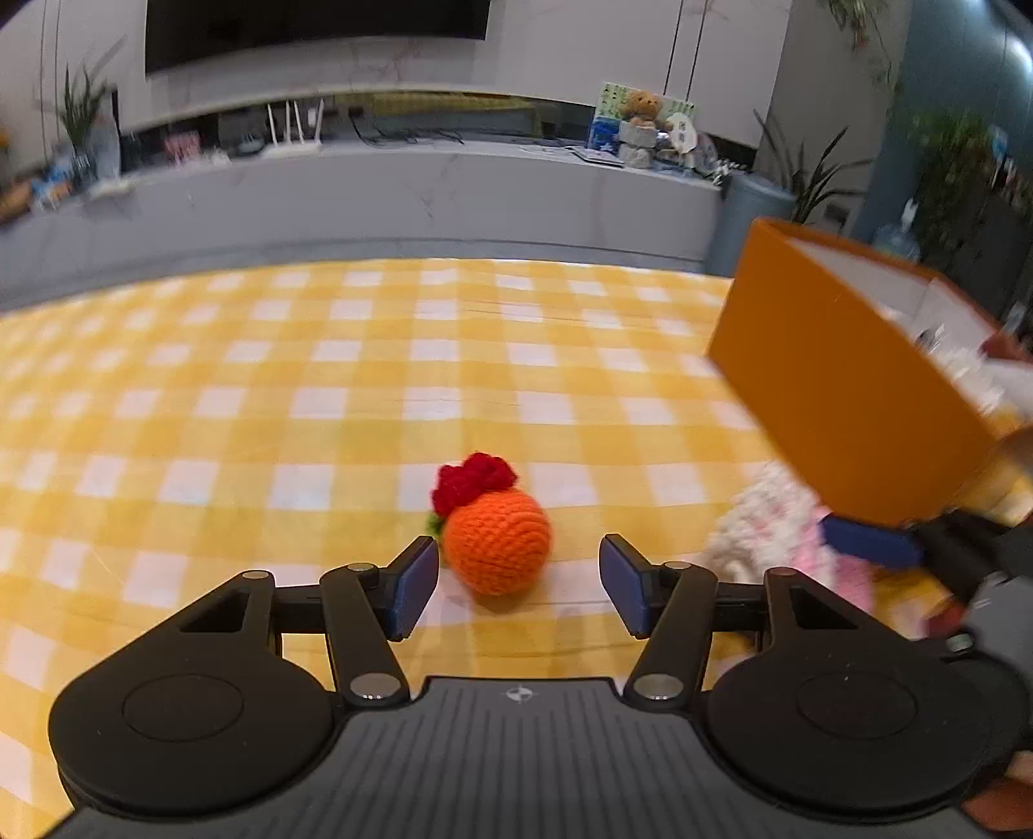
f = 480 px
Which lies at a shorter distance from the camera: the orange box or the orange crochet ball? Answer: orange crochet ball
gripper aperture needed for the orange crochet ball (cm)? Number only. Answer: 3.9
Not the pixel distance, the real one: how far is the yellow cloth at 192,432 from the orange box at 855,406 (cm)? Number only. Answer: 37.3
